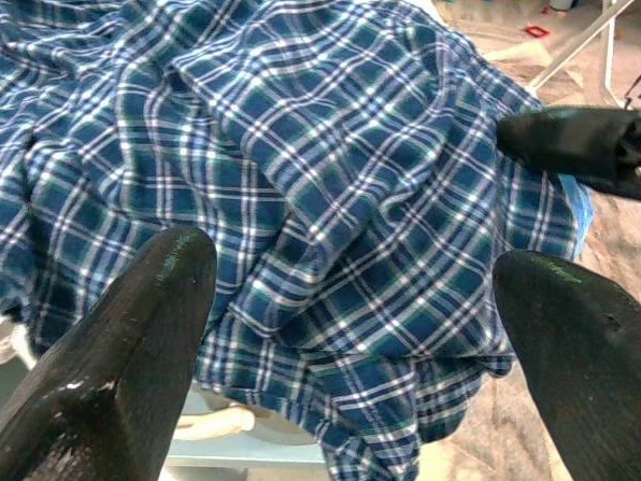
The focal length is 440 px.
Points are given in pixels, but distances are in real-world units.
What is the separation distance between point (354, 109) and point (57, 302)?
5.69 inches

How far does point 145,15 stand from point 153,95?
0.175 feet

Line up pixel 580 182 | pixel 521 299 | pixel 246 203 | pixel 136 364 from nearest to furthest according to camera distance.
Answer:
pixel 136 364, pixel 521 299, pixel 246 203, pixel 580 182

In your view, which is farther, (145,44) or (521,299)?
(145,44)

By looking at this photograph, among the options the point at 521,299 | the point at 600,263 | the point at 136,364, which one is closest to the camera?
the point at 136,364

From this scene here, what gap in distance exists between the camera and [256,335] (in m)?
0.18

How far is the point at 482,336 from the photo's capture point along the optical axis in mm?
166

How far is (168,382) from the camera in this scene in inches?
2.90

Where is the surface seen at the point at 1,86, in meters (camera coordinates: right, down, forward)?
(-0.159, -0.077, 0.219)

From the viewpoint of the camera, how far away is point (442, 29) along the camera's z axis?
236mm

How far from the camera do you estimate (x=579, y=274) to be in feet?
0.25

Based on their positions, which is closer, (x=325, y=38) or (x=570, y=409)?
(x=570, y=409)

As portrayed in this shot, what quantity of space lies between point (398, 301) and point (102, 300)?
0.377 feet

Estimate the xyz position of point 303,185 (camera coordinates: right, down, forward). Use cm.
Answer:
(-0.6, -1.9, 15.1)

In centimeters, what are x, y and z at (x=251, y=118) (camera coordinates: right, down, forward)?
(-2.5, -4.4, 15.9)

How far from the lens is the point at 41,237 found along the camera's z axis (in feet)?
0.57

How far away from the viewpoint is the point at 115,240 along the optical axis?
0.18 metres

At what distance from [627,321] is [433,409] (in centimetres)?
12.6

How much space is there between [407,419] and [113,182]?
5.71 inches

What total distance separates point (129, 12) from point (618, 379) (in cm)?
22.7

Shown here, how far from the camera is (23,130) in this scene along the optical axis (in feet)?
0.62

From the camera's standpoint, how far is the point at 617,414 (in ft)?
0.20

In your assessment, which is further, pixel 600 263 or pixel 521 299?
pixel 600 263
